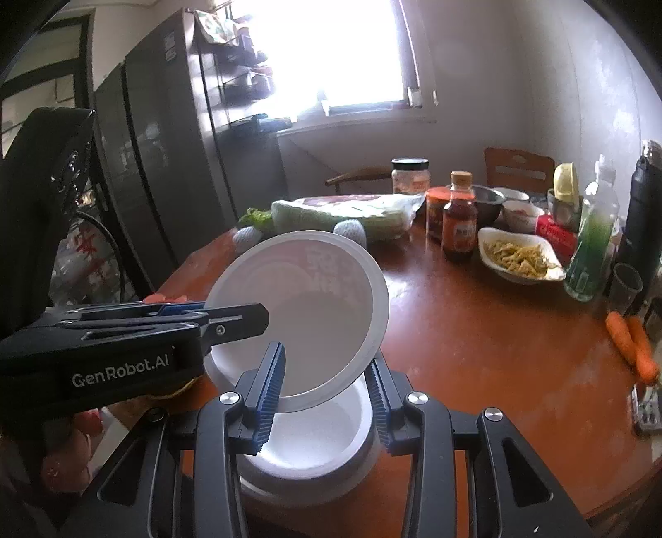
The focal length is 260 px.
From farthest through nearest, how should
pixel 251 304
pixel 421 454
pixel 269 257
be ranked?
pixel 269 257 → pixel 251 304 → pixel 421 454

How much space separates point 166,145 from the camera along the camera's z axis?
0.850 metres

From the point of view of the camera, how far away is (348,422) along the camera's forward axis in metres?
0.206

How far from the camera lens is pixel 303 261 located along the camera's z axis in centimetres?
16.4

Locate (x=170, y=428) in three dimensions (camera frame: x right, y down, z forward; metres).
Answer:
(-0.052, 0.048, 0.063)

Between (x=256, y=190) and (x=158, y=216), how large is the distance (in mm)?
555

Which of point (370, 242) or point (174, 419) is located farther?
point (370, 242)

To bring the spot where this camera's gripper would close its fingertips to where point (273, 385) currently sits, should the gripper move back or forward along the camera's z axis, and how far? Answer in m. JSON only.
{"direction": "back", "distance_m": 0.035}

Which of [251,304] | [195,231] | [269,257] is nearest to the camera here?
[251,304]

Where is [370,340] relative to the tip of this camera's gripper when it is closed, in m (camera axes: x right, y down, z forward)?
(0.018, -0.011, -0.020)

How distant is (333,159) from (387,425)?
1506mm

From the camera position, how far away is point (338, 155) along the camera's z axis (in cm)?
134.8

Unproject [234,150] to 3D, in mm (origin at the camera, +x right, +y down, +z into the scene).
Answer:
(-419, -601, 996)

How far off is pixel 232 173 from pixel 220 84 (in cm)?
44.7

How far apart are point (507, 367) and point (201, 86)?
1247 mm

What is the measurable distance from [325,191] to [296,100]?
621 millimetres

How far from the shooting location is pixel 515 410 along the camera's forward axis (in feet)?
0.589

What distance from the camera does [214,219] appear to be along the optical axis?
101.3 cm

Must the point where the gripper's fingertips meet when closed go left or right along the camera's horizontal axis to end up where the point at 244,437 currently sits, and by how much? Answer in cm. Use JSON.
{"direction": "left", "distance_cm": 2.6}

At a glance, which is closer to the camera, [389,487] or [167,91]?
[389,487]

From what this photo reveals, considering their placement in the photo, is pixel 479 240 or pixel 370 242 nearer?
pixel 479 240

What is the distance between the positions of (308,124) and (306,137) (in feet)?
0.264

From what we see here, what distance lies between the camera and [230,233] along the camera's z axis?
2.273 feet

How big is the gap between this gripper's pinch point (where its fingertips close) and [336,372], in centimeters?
1.9

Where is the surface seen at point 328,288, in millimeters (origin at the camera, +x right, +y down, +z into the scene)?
(1, 4, 169)

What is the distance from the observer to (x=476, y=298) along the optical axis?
12.89 inches

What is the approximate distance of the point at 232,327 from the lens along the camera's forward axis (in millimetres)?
119
